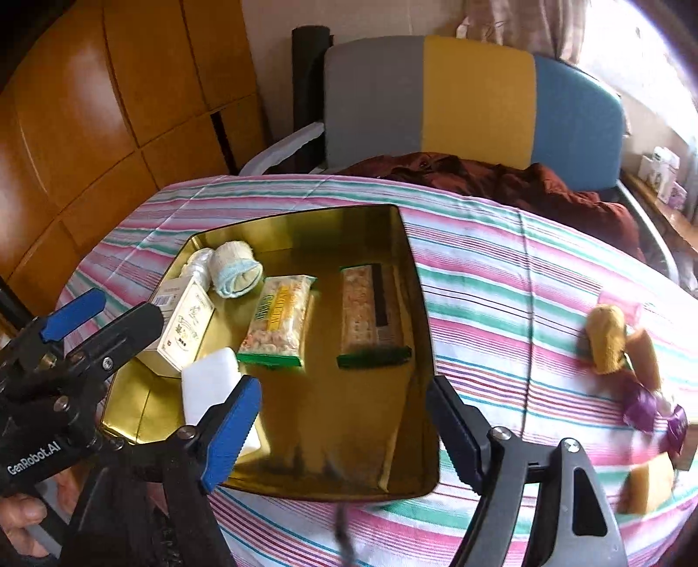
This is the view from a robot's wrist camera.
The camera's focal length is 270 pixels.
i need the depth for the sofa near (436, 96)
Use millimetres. 639 mm
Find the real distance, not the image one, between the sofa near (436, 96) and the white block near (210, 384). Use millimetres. 959 mm
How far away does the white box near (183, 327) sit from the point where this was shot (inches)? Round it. 9 in
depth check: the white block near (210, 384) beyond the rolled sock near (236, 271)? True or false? false
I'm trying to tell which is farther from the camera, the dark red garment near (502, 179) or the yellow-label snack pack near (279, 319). the dark red garment
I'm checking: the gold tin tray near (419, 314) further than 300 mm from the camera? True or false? false
